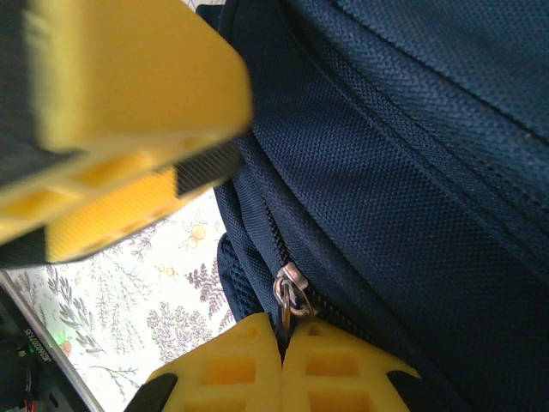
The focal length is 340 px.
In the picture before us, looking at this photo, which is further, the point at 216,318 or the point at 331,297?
the point at 216,318

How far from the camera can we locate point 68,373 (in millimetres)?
322

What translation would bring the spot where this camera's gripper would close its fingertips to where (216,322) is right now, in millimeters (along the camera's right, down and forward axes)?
(-47, 52, 159)

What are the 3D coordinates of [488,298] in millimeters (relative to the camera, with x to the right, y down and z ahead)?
(41, 18, 64)

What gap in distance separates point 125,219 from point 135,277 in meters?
0.216

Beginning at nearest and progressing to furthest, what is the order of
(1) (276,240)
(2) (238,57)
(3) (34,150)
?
1. (3) (34,150)
2. (2) (238,57)
3. (1) (276,240)

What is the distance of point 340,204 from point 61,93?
0.185 feet

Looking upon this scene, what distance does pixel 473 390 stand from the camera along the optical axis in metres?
0.065

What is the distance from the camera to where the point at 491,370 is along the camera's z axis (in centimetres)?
6.4

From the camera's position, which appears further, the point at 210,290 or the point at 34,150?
the point at 210,290

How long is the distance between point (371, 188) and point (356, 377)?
0.129ft

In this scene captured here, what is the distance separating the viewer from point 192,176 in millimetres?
98

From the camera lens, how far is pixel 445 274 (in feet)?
0.221

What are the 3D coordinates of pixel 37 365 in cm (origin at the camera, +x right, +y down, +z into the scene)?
(-23.7, 15.8, 32.8)

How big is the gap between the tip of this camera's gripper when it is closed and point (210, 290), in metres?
0.173

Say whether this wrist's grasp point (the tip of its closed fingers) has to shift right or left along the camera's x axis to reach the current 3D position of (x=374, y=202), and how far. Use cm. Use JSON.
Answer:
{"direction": "right", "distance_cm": 2.0}

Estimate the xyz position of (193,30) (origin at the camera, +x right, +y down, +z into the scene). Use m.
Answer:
(-0.014, -0.030, 0.056)

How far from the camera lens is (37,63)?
0.124 feet

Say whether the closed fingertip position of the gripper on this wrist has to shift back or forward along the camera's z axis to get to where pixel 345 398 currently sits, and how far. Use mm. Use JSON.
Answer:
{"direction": "back", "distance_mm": 35}

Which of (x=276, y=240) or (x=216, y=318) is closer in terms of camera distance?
(x=276, y=240)

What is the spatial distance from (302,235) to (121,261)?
0.259 m

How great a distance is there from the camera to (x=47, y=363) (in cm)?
32.6

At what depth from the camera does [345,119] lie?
0.258 feet

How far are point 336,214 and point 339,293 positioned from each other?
0.019 meters

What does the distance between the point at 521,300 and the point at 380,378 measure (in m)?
0.030

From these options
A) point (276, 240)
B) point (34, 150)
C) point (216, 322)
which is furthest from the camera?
point (216, 322)

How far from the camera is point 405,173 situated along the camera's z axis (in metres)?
0.072
